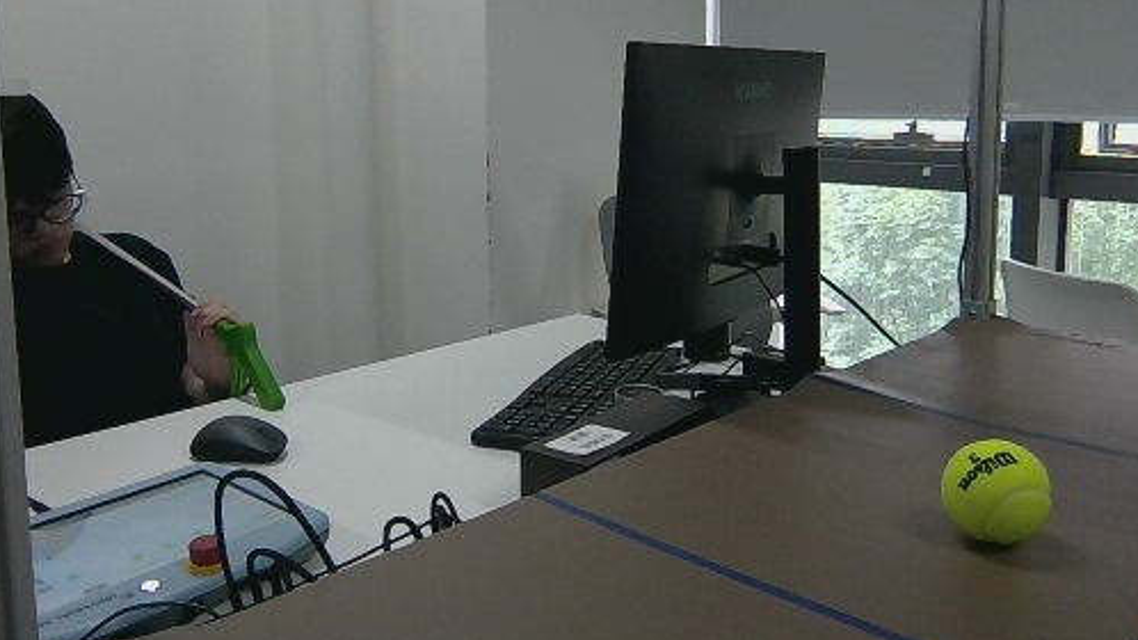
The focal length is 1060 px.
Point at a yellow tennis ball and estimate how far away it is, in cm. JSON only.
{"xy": [997, 481], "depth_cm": 69.4}
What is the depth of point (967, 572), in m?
0.674
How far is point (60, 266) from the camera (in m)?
1.605
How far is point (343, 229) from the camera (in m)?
2.650
